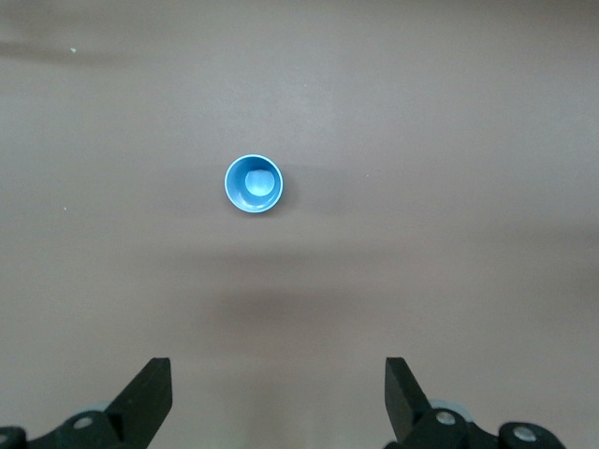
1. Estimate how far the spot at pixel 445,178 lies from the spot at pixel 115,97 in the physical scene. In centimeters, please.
54.7
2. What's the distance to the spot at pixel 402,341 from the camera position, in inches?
26.0
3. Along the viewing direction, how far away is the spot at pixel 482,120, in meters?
0.592
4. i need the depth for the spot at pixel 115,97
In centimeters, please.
56.4
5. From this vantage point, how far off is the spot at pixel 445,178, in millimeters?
608
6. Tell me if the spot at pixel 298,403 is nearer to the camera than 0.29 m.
Nope.
